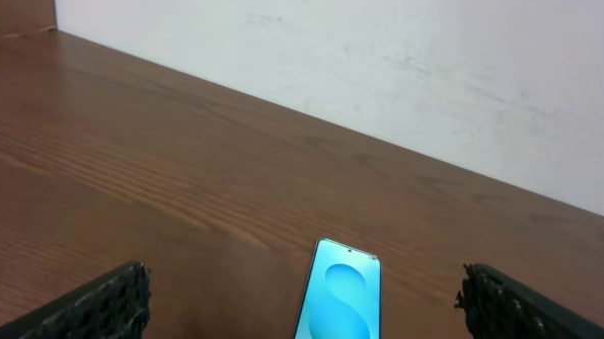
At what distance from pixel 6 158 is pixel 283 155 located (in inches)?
11.91

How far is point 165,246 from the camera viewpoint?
0.951 ft

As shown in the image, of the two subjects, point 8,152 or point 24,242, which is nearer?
point 24,242

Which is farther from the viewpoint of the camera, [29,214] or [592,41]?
[592,41]

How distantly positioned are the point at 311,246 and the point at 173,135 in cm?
23.6

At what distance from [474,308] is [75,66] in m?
0.616

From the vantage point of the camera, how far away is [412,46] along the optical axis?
53.0 cm

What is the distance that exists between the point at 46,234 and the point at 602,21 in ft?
2.471

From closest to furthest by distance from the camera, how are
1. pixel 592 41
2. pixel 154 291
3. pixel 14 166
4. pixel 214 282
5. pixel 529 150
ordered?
pixel 154 291, pixel 214 282, pixel 14 166, pixel 592 41, pixel 529 150

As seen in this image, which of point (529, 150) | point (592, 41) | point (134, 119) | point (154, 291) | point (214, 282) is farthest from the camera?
point (529, 150)

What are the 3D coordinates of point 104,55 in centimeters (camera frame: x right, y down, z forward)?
(-34.6, -20.1, 57.3)

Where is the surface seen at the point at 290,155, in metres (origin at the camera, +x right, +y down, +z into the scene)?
(-0.017, -0.021, 0.477)

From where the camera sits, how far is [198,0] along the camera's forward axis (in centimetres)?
54.3

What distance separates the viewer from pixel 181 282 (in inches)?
10.49

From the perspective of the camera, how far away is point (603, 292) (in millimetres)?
421

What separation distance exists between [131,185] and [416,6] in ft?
1.547

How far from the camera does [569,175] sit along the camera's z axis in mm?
612

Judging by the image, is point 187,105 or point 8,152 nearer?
point 8,152

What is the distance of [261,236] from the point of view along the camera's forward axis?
33.3cm

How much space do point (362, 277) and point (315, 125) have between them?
1.062 feet

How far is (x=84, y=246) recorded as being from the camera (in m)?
0.268

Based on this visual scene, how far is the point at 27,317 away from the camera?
0.209 ft

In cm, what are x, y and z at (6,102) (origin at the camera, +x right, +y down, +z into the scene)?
(-35.1, -8.0, 38.9)
